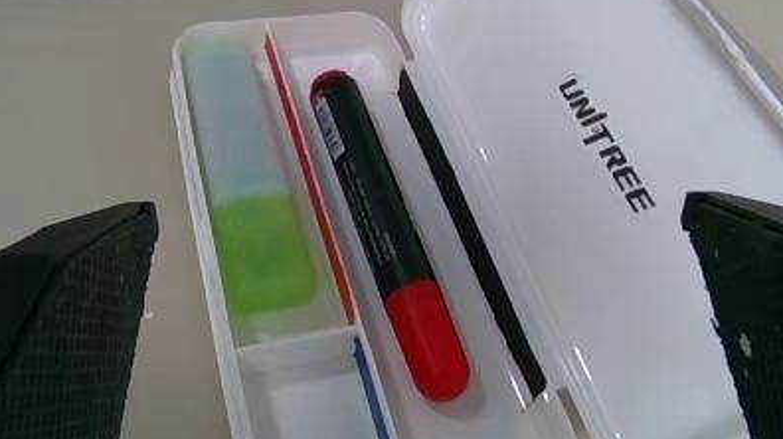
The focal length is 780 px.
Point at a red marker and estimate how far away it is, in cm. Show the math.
Pixel: (384, 230)
Opposite edges: (365, 246), (415, 226)
Size in the image = sqrt((415 - 365)^2 + (246 - 226)^2) = 54 px
Actual size: about 1.7 cm
Depth = focal length * actual size / size in the image = 780 * 1.7 / 54 = 24.6 cm
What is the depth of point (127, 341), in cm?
9.1
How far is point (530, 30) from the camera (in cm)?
26.5
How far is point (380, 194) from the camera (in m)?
0.253
